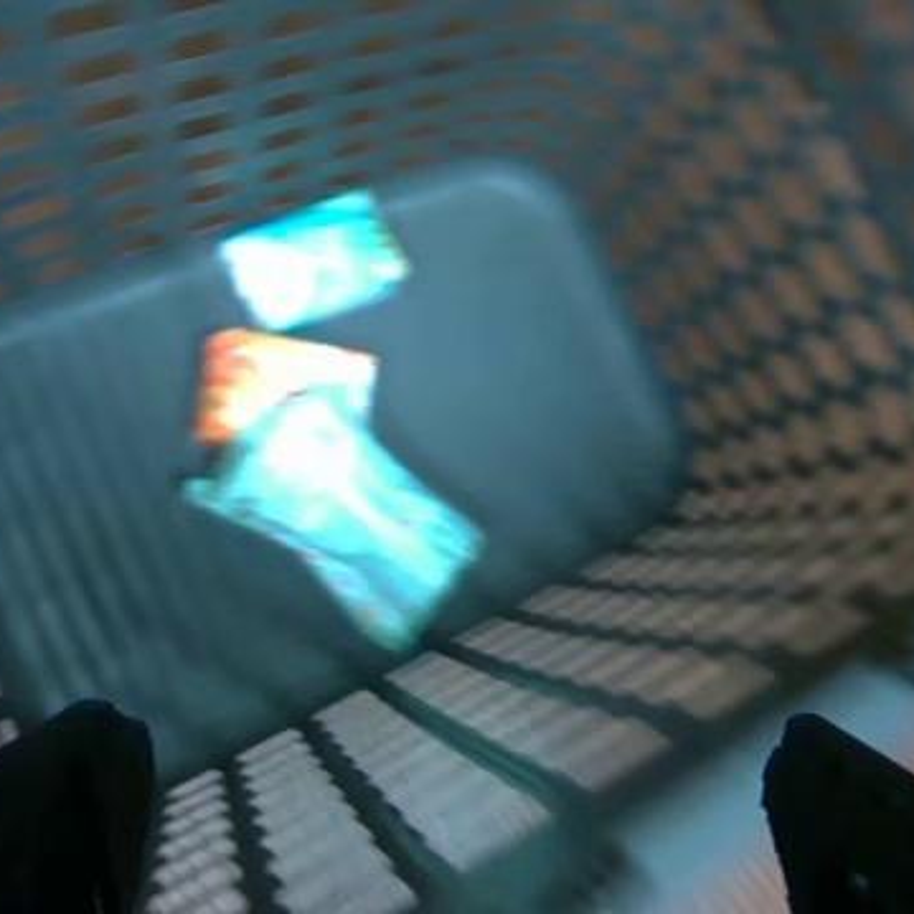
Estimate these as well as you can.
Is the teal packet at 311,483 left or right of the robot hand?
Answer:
Left.
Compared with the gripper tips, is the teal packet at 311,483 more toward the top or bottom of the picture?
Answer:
Top.
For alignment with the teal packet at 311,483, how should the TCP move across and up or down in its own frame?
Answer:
Left 64 mm, down 103 mm.
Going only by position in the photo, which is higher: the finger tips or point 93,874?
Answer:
The finger tips.
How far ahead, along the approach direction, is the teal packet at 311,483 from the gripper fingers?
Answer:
Around 260 mm.
